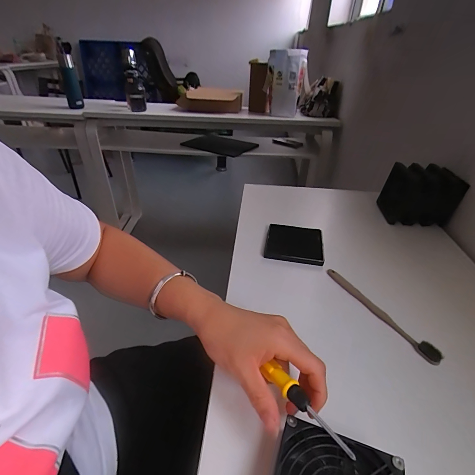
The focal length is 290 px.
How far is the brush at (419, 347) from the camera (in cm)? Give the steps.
Opposite edges: (331, 269), (440, 363)
Actual size across the view ≈ 19.1 cm
Apparent size = √((440 − 331)² + (363 − 269)²) = 144 px
Depth = focal length × actual size ÷ apparent size = 290 × 19.1 ÷ 144 = 38.5 cm
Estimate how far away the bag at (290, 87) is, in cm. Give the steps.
Opposite edges: (288, 48), (283, 117)
Actual size across the view ≈ 31.2 cm
Apparent size = √((288 − 283)² + (117 − 48)²) = 69 px
Depth = focal length × actual size ÷ apparent size = 290 × 31.2 ÷ 69 = 131.1 cm
